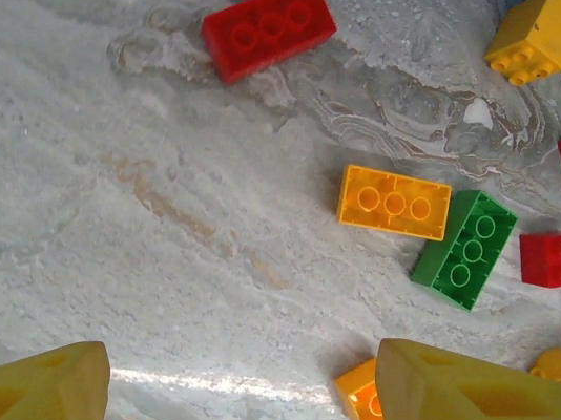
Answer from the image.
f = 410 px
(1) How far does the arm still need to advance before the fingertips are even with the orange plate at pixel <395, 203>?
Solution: 13.9cm
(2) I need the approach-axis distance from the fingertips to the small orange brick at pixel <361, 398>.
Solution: 8.9cm
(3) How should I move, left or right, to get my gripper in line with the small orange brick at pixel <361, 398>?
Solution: Right
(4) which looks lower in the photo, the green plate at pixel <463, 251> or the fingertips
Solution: The fingertips
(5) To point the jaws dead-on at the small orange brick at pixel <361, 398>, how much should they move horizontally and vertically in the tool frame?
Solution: Right by 6.7cm, down by 11.8cm
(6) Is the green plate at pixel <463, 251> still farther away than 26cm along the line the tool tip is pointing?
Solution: No
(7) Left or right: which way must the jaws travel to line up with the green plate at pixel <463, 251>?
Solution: Right
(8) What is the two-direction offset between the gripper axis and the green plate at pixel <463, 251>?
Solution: Right by 12.8cm, down by 5.2cm
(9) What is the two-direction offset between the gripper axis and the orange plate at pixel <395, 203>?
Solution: Right by 8.6cm, down by 2.4cm
